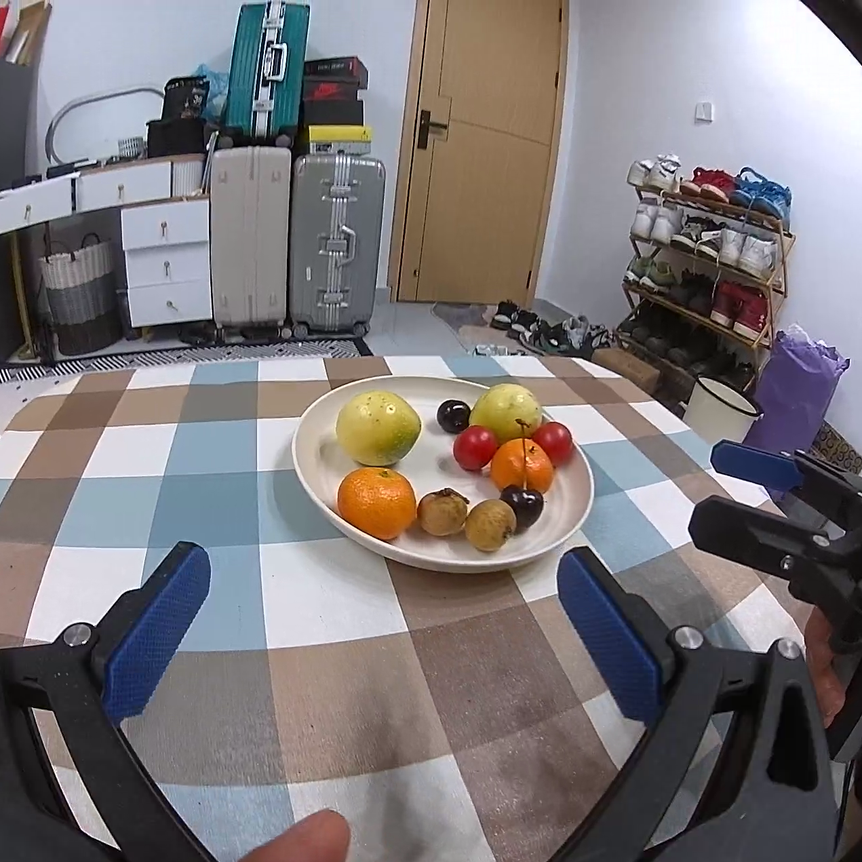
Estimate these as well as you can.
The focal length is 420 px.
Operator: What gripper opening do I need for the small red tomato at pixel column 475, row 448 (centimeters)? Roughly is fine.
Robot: 3 centimeters
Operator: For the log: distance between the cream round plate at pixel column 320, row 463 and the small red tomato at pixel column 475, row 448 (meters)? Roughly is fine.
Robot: 0.10 meters
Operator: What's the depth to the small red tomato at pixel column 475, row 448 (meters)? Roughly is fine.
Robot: 0.27 meters
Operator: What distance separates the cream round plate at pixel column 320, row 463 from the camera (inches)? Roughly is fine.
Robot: 11 inches
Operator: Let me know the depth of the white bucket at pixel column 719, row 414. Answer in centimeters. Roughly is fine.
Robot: 90 centimeters
